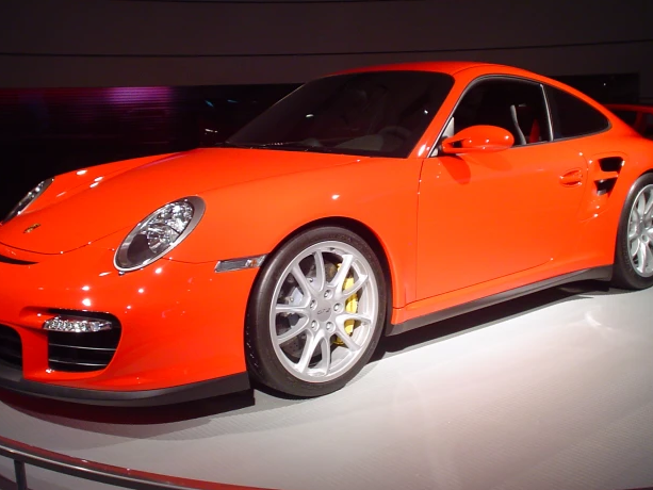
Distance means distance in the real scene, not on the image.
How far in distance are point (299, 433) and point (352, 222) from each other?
32.5 inches

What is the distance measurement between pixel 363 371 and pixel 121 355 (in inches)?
44.5

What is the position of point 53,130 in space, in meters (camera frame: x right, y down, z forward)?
(-2.36, -0.99, 6.49)

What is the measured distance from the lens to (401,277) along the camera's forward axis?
3097mm

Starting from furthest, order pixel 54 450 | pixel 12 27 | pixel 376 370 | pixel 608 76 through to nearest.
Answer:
1. pixel 608 76
2. pixel 12 27
3. pixel 376 370
4. pixel 54 450

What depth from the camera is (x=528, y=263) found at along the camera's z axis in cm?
367

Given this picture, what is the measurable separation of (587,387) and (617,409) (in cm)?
22

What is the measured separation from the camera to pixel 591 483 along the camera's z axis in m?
2.31

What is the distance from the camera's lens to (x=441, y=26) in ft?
23.4

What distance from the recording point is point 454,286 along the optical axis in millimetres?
3328

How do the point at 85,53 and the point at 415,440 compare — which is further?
the point at 85,53

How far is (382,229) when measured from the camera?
3.01 meters

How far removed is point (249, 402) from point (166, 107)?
179 inches

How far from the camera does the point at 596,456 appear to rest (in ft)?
8.11

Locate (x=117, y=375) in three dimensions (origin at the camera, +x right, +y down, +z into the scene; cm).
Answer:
(-69, 43, 248)

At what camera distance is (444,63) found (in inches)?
148

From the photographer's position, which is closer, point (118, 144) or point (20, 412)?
point (20, 412)

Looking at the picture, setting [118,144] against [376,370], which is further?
[118,144]

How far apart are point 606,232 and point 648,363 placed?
96cm

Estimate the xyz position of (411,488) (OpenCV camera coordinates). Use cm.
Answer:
(25, 73, 228)

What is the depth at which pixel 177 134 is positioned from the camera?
23.3ft

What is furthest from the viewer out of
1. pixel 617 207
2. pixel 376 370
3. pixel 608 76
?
pixel 608 76

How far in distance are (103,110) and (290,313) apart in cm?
446
